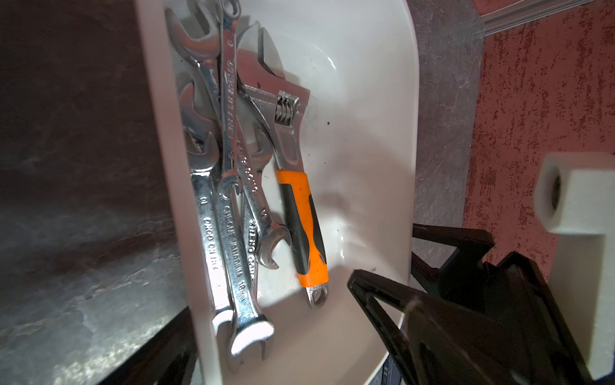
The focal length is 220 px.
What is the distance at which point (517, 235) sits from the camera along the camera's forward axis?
1.687ft

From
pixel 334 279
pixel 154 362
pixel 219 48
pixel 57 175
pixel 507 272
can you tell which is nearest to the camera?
pixel 154 362

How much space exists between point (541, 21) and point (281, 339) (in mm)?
747

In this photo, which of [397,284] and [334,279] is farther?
[334,279]

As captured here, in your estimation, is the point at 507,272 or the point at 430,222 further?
the point at 430,222

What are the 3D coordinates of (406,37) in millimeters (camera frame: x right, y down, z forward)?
(67, -95, 142)

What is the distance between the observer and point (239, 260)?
0.136 meters

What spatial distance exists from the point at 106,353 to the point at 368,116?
21.1cm

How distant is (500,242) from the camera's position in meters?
0.539

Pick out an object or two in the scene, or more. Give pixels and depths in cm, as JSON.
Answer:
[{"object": "chrome spanners", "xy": [229, 206], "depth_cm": 12.9}]

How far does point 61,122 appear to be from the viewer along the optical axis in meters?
0.090

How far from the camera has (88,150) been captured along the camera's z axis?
0.096 metres

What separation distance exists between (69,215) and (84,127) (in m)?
0.037

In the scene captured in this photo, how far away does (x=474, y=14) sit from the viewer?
0.417 m

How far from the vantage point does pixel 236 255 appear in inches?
5.31

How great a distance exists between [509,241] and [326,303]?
22.78 inches

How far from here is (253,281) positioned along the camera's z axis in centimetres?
14.6

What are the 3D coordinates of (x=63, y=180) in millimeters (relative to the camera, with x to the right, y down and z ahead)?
(-104, -4, 92)
